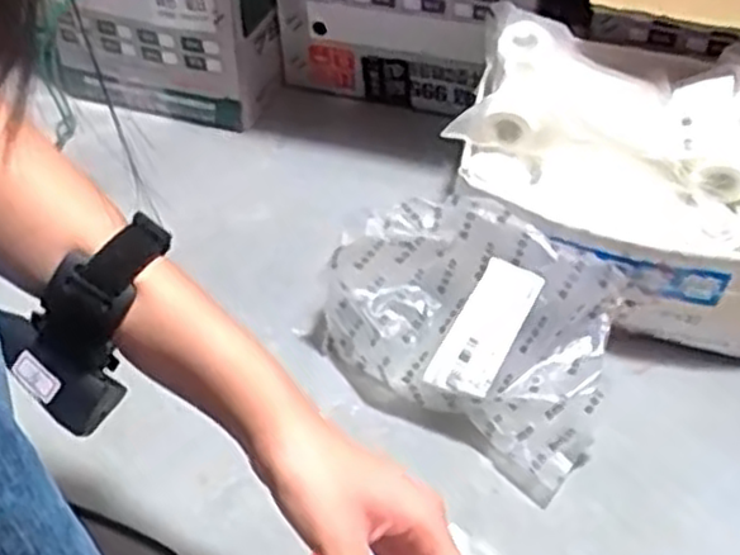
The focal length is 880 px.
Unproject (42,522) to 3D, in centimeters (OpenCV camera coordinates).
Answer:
(-10.5, 7.9, 28.1)

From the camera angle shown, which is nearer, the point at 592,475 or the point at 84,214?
the point at 84,214

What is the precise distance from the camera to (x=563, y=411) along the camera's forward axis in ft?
1.85

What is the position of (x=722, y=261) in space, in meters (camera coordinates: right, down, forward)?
(0.229, -0.010, 0.574)

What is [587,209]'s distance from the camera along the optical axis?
61.4cm

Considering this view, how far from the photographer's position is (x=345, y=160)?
2.690 feet

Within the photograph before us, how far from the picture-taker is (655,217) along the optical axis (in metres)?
0.60

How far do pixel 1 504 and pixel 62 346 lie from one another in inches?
5.36

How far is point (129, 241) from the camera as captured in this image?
401mm

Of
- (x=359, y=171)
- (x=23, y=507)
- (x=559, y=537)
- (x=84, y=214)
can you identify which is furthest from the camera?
(x=359, y=171)

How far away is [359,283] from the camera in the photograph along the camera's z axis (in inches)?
23.87

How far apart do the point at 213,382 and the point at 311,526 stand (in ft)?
0.25

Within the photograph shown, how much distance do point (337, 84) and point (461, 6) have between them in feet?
0.51

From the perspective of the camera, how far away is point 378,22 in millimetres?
813

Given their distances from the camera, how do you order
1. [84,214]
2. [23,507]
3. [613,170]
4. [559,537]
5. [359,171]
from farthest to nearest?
1. [359,171]
2. [613,170]
3. [559,537]
4. [84,214]
5. [23,507]

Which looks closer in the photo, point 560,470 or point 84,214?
point 84,214

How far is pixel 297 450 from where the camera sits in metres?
0.38

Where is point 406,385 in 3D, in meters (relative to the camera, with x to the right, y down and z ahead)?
(0.025, 0.074, 0.603)

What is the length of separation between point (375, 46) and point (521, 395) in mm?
407

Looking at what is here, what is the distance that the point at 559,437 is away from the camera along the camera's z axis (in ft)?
1.89

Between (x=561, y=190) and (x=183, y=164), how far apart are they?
36.8 cm

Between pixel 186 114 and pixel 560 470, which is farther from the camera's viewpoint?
pixel 186 114

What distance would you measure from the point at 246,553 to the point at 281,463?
0.20m
